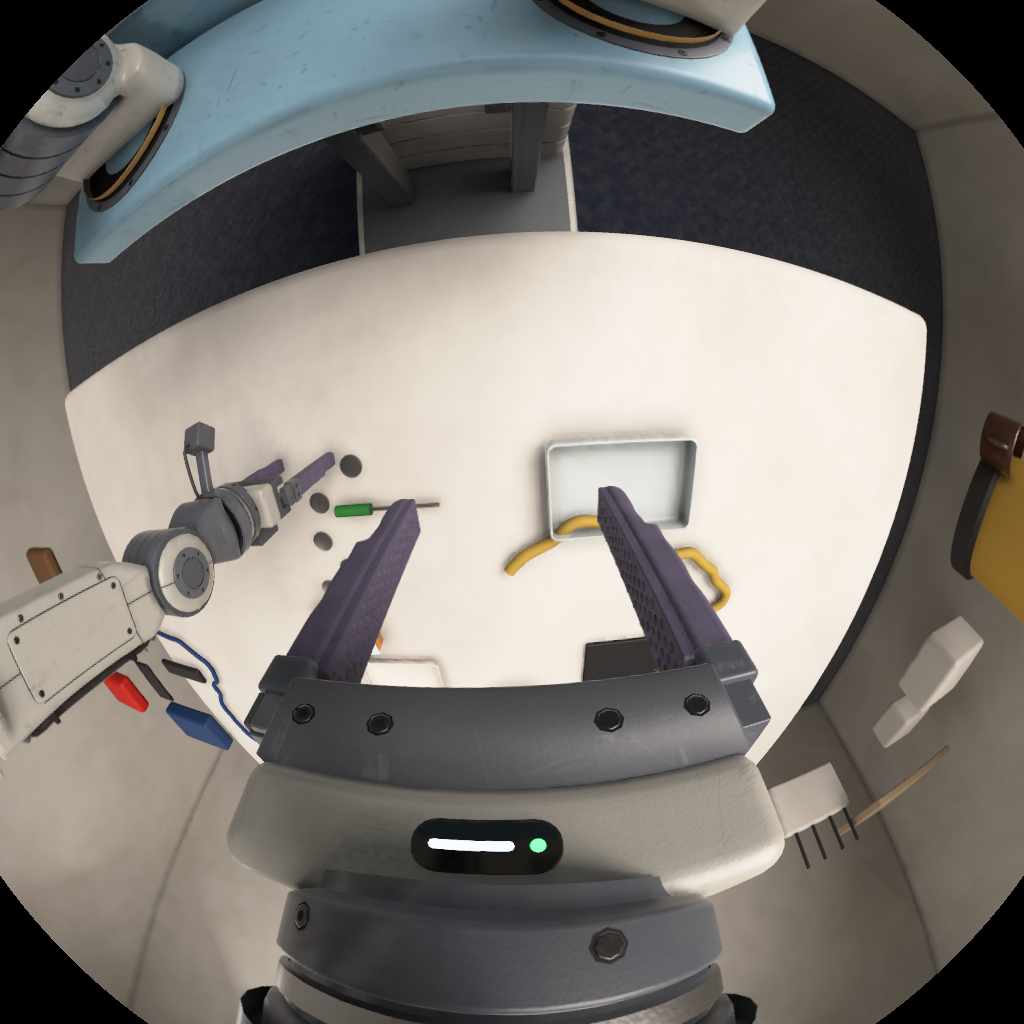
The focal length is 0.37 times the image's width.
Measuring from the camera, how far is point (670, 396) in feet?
1.317

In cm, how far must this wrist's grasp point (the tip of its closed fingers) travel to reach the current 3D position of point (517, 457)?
27.5

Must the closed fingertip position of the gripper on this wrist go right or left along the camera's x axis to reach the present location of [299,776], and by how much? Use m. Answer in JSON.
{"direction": "left", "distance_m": 0.030}

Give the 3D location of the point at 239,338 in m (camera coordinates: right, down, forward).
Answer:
(-0.347, -0.221, 0.359)

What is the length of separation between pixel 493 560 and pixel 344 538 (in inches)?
8.16

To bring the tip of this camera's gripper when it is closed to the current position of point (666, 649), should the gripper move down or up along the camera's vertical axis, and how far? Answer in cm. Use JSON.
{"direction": "down", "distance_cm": 3.5}

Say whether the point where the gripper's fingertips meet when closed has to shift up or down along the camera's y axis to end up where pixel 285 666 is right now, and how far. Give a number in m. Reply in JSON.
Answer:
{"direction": "down", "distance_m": 0.037}

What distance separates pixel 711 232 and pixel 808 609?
115.3 centimetres

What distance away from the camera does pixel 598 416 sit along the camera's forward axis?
0.414 meters

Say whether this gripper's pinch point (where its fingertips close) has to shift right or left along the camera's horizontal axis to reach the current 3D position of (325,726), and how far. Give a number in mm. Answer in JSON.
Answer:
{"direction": "left", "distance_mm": 29}

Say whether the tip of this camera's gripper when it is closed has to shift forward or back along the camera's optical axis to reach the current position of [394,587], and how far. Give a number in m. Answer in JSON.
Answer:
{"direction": "back", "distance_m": 0.038}

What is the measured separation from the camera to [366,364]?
385 millimetres

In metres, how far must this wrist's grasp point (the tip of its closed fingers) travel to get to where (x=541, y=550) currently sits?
0.306

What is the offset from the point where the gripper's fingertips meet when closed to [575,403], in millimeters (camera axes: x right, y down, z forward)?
(73, -120, 239)

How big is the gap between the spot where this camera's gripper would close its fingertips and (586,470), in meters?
0.290

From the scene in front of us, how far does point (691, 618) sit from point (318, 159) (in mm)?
1540

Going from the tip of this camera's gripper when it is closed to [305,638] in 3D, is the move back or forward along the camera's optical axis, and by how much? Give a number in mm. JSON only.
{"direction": "back", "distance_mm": 84}

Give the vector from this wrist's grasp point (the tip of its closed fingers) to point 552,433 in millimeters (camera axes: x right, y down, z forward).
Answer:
(48, -88, 255)

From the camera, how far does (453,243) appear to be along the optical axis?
331mm

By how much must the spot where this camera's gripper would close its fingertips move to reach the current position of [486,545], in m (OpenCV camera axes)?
(-0.031, 0.044, 0.319)
